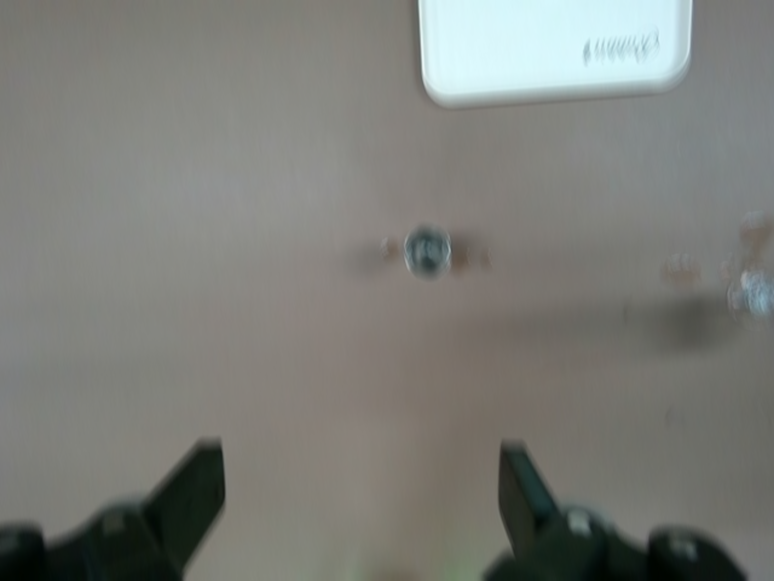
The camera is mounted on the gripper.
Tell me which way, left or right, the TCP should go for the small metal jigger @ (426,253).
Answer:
right
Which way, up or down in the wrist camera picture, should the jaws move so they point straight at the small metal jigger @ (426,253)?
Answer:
up
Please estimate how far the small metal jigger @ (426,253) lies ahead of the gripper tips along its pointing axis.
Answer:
43.8 cm
